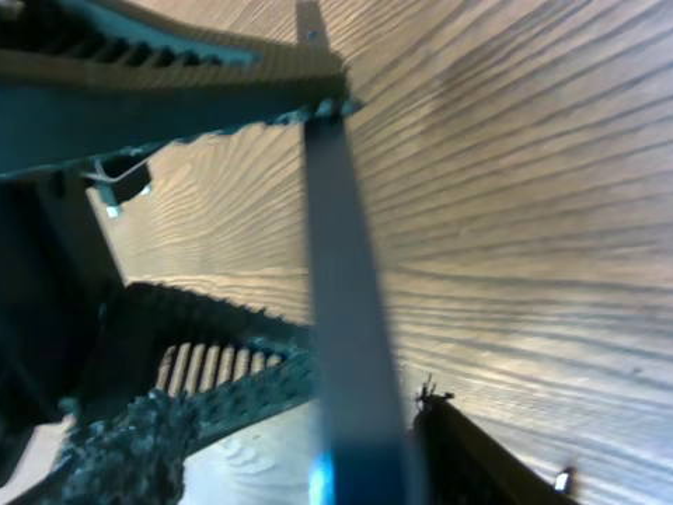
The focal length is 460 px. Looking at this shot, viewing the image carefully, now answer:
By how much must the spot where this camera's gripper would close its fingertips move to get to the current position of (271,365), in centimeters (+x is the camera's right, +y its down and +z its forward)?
(-1.2, -0.2, 3.4)

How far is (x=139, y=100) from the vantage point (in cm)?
6.2

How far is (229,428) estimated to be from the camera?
0.378 feet

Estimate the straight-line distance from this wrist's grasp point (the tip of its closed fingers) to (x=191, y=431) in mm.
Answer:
37

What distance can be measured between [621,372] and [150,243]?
58.6cm

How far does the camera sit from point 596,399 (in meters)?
0.18

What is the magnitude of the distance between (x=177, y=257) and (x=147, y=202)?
0.449 feet

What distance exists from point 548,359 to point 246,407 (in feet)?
0.43

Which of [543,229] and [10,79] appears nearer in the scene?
[10,79]

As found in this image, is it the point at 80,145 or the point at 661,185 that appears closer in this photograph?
the point at 80,145

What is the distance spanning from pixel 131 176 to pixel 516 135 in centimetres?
15.4

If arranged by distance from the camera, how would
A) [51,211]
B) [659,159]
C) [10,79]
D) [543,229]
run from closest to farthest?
1. [10,79]
2. [51,211]
3. [659,159]
4. [543,229]

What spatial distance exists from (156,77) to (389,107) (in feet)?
0.65

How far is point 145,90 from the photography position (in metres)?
0.06

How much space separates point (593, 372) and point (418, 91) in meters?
0.15

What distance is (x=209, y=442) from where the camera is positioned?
11.8 centimetres

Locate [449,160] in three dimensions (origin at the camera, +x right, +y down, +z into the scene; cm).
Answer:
(5.3, -4.3, 21.9)

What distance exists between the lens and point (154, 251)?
609 mm

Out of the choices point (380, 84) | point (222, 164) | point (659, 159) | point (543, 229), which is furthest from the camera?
point (222, 164)

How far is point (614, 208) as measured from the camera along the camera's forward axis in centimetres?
16.6

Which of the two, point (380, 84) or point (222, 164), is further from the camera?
point (222, 164)

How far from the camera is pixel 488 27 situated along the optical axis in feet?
0.65

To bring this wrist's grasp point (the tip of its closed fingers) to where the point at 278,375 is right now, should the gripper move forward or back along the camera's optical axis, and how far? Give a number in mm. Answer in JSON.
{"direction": "forward", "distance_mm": 29}

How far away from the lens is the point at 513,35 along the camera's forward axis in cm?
19.0

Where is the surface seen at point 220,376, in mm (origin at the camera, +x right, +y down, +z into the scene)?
(-33, 36, 129)

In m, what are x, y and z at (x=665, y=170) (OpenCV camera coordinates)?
(0.106, -0.027, 0.154)

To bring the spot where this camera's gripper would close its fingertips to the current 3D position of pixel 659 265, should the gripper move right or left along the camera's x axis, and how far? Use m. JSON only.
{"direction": "right", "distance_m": 0.114}
